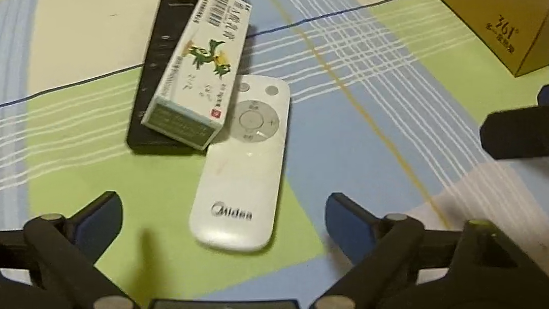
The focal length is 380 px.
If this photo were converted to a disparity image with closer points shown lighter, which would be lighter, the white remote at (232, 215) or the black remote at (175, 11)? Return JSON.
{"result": "the white remote"}

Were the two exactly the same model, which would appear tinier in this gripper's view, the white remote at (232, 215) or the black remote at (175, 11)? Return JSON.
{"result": "the black remote"}

